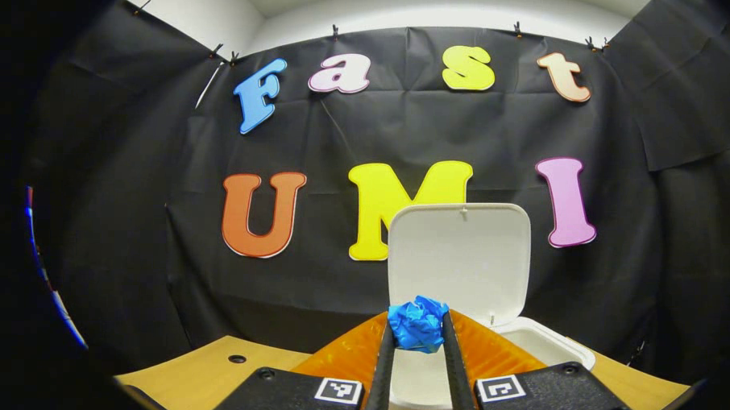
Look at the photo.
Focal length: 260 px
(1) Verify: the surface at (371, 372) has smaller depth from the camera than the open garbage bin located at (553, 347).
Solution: yes
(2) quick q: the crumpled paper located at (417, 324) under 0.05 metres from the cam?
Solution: no
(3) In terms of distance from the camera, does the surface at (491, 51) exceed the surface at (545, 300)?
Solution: yes
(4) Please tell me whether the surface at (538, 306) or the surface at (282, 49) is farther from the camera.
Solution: the surface at (282, 49)
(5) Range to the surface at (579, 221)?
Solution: about 0.511 metres
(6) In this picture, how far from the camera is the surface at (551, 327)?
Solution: about 0.510 metres
